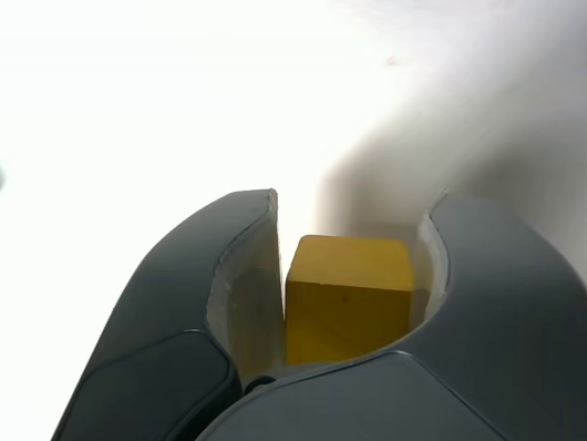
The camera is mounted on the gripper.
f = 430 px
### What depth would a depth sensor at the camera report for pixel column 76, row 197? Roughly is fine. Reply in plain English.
Seen from the camera, pixel column 76, row 197 lies at a depth of 24 centimeters.

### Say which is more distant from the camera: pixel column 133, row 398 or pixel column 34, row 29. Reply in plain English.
Measured from the camera, the farther of pixel column 133, row 398 and pixel column 34, row 29 is pixel column 34, row 29.

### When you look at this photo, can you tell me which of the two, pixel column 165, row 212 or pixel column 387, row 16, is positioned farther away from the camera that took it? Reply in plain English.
Of pixel column 165, row 212 and pixel column 387, row 16, the one sitting further away is pixel column 165, row 212.

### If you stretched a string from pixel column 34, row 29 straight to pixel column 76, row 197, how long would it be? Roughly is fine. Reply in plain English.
The vector from pixel column 34, row 29 to pixel column 76, row 197 has a length of 9 centimeters.

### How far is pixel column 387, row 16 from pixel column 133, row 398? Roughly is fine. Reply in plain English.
The Euclidean distance from pixel column 387, row 16 to pixel column 133, row 398 measures 18 centimeters.

